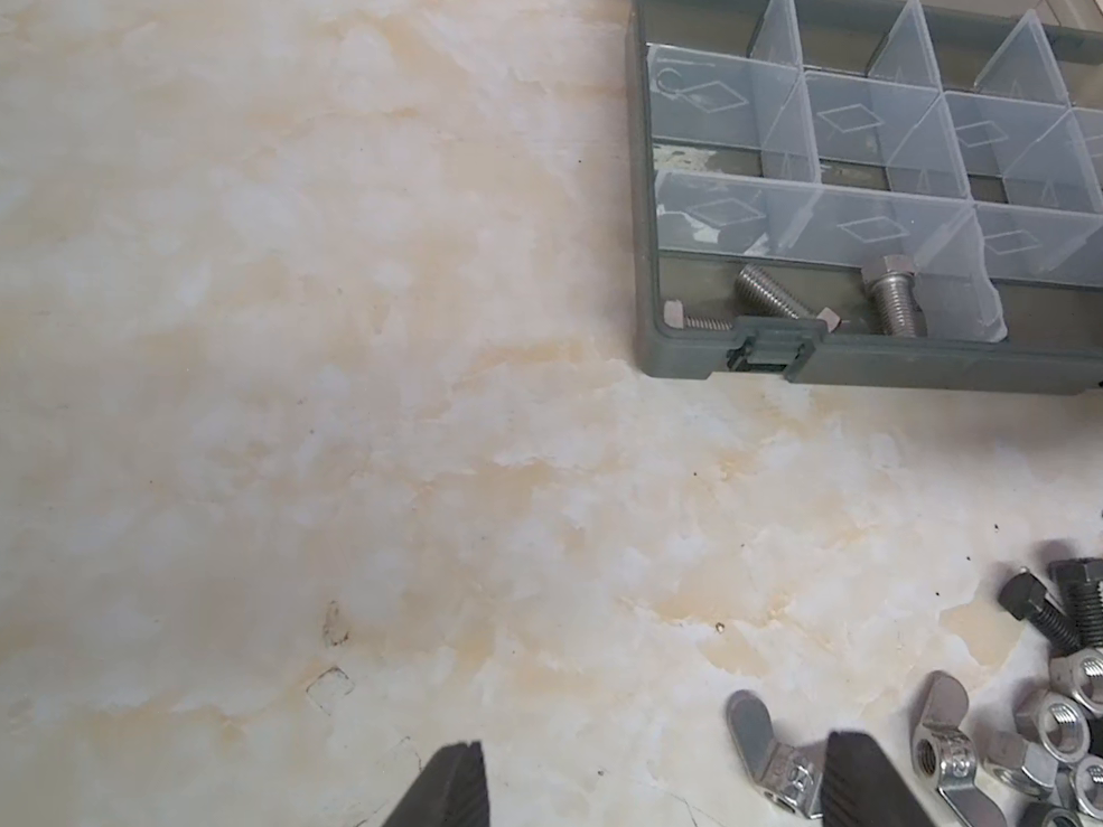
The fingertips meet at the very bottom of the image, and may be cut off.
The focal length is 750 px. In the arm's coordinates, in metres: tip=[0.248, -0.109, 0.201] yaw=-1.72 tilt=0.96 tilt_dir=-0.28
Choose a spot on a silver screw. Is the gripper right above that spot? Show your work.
Silver screw: at (887, 280)
Where the gripper would land: (540, 788)
Offset right in the image ~ 0.152 m
Offset up in the image ~ 0.199 m
Image right, in the arm's axes = (cos(yaw), sin(yaw)) = (cos(-1.72), sin(-1.72)) = (-0.149, -0.989)
Image up, in the arm's axes = (-sin(yaw), cos(yaw)) = (0.989, -0.149)
Move = offset right * image right + offset up * image up = 0.152 * (-0.149, -0.989) + 0.199 * (0.989, -0.149) = (0.174, -0.180) m
Target = tip + move = (0.248, -0.109) + (0.174, -0.180) = (0.422, -0.289) m
Distance to move = sqrt(0.174**2 + (-0.180)**2) = 0.250 m
Lined up (within 0.02 m)? 0.250 >= 0.02, so no
